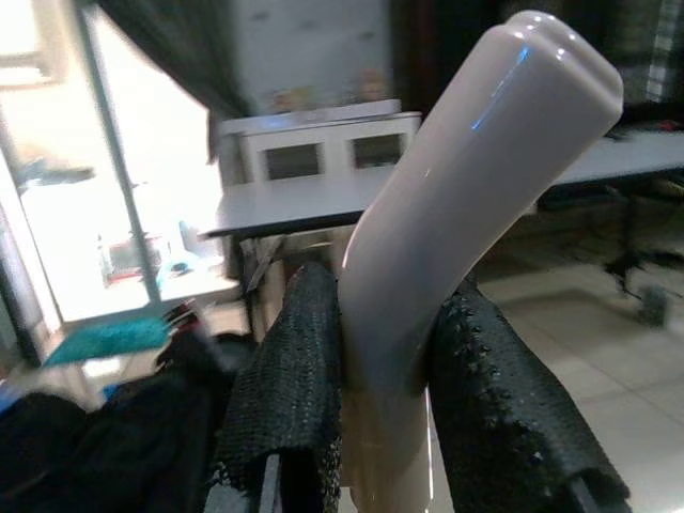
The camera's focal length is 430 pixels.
**the depth at the spot at pixel (503, 96)?**
approximately 6.6 cm

**If I'm looking through this camera, how far away is the spot at pixel (17, 413)?**
approximately 88.9 cm

**What is the Euclidean distance between the spot at pixel (17, 413) and the spot at pixel (371, 440)?**
approximately 108.5 cm

